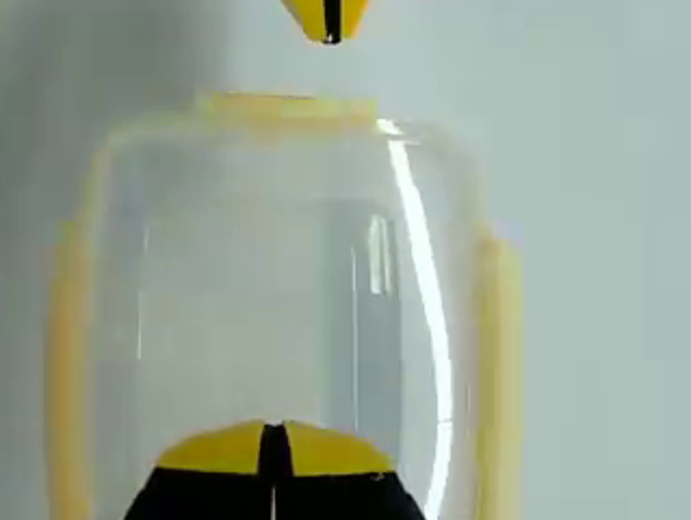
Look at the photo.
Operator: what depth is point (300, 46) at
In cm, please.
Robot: 23.6cm
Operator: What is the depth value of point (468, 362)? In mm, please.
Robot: 222mm
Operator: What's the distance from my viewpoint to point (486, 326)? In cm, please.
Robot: 22.7cm
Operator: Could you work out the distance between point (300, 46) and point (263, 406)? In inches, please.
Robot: 7.5in
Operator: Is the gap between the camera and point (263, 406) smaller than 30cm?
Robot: yes
